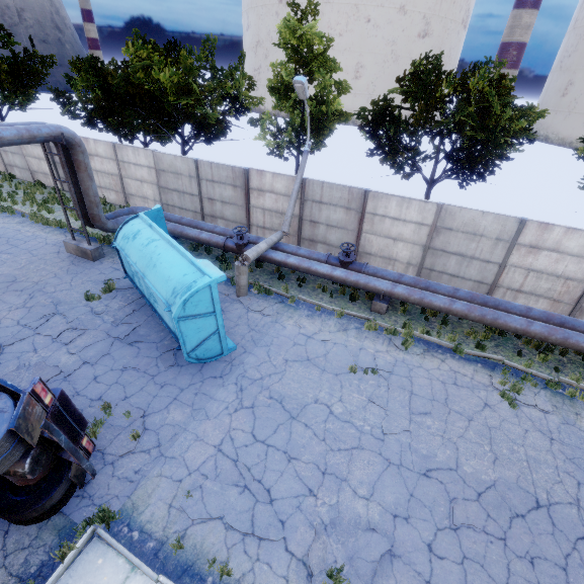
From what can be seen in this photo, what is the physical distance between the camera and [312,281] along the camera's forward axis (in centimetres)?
1421

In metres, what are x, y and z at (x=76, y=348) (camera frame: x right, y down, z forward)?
(-6.54, 1.72, 9.97)

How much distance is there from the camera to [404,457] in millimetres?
7637

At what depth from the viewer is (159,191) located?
18.4 meters

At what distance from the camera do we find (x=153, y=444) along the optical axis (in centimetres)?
758

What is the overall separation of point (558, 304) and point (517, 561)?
9904 millimetres

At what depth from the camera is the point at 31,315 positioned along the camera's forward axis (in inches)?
440

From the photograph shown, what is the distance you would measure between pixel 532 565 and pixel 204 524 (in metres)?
6.26

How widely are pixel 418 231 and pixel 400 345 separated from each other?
5195 mm

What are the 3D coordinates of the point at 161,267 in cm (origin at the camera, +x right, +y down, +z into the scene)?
(-381, -71, 957)

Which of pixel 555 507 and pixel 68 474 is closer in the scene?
pixel 68 474

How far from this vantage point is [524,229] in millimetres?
11691

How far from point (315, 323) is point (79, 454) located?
7.69 metres

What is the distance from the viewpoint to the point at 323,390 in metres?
9.21

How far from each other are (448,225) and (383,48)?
7008 cm

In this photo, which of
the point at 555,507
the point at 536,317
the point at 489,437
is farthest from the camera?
the point at 536,317

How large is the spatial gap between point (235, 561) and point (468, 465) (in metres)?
5.53

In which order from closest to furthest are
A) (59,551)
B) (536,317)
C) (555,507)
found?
(59,551), (555,507), (536,317)

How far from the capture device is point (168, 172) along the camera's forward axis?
57.1 feet

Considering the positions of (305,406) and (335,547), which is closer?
(335,547)

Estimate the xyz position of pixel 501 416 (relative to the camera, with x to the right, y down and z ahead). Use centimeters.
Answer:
(577, 342, 879)

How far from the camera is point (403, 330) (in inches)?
452

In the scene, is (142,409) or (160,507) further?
(142,409)
